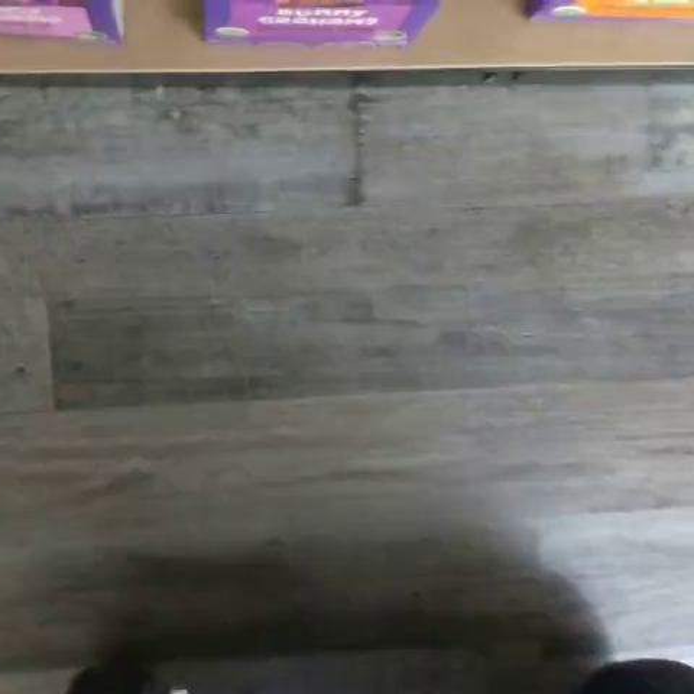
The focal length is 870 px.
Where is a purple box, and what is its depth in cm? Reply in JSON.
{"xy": [399, 25], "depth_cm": 53.9}
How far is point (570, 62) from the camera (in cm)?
59.8
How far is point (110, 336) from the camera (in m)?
0.66
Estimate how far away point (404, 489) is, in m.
0.67
